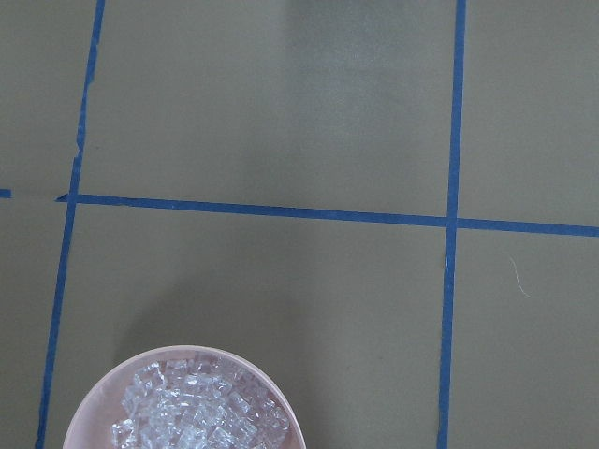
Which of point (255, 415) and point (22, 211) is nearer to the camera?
point (255, 415)

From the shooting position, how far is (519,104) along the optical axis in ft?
1.472

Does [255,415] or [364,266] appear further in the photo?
[364,266]

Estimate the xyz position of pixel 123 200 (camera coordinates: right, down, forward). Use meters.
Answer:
(-0.193, -0.024, 0.470)

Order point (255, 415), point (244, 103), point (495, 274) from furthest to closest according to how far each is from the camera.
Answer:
point (244, 103) → point (495, 274) → point (255, 415)

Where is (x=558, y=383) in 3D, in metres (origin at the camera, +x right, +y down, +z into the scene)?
(0.249, 0.156, 0.417)

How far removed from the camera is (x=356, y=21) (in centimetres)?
47.2

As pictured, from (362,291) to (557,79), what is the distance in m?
0.299

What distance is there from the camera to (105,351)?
17.87 inches

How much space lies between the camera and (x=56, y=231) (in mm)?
472

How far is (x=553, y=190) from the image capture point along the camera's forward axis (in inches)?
17.20

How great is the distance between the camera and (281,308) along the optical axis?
0.445 m

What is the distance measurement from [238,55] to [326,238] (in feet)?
0.734

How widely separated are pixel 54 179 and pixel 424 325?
1.398 feet

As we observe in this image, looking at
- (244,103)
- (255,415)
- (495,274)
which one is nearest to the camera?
(255,415)

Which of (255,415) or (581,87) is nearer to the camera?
(255,415)

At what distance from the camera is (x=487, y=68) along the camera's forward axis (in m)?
0.455

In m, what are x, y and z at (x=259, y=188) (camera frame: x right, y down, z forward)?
(-0.043, -0.037, 0.460)

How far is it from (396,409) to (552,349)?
0.535 ft

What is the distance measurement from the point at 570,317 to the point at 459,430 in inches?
6.12

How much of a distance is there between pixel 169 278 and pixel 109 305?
0.234 ft

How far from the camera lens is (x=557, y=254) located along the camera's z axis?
430mm

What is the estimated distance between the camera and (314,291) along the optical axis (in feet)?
1.457
